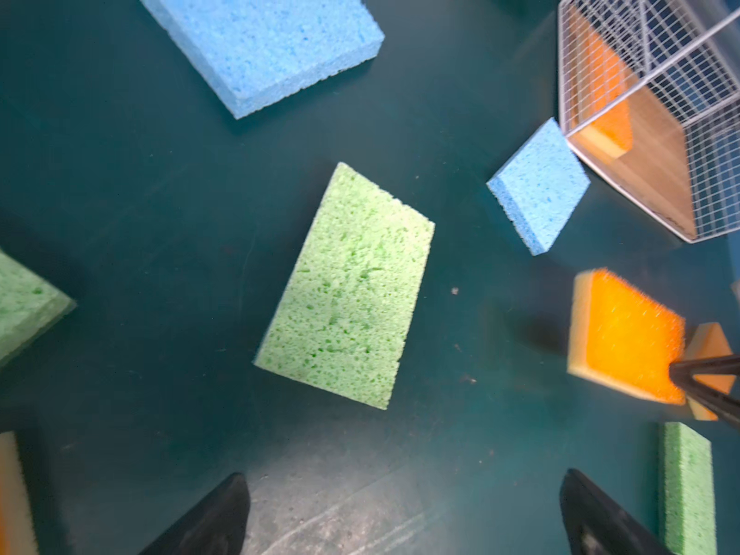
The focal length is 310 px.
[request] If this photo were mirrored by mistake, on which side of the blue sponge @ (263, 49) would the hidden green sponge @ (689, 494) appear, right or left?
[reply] left
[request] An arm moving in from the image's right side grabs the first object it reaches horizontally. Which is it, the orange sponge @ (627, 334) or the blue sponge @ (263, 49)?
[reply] the orange sponge
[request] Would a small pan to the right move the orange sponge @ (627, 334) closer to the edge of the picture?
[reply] no
